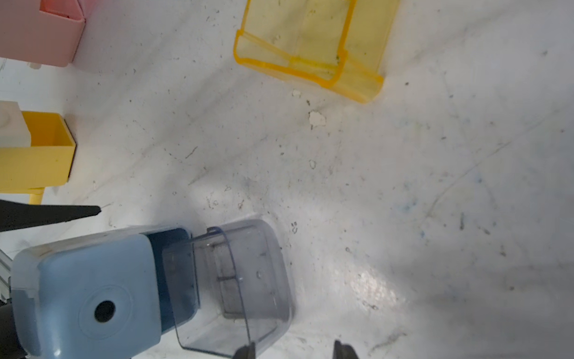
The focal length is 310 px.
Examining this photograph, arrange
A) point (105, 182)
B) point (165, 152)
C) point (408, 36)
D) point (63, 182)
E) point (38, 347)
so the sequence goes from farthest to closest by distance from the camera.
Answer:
point (63, 182) > point (105, 182) > point (165, 152) > point (38, 347) > point (408, 36)

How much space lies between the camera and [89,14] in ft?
0.855

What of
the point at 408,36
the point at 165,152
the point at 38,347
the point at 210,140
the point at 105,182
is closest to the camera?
the point at 408,36

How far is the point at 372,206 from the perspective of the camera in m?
0.125

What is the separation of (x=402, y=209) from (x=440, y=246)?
0.018 meters

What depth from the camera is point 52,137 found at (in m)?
0.288

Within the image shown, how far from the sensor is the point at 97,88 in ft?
0.862

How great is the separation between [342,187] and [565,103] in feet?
0.248

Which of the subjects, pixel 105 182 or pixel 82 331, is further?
pixel 105 182

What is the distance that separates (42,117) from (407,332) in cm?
33.9

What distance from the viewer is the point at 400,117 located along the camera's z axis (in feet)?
0.381

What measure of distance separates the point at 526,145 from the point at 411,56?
0.046 meters

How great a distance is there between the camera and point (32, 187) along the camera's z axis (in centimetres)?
29.2

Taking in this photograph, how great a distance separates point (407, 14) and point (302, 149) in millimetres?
65

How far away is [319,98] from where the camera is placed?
5.38 inches

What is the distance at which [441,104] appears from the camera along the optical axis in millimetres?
107

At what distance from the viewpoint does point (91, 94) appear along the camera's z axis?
271 millimetres

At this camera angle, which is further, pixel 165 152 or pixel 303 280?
pixel 165 152

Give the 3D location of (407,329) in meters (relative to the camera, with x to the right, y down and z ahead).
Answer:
(0.047, 0.054, 0.120)

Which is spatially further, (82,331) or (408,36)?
(82,331)

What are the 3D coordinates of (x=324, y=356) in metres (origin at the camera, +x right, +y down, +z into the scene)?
(0.018, 0.077, 0.144)

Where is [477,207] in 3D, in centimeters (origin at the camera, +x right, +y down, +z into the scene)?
(6.4, 0.9, 10.3)
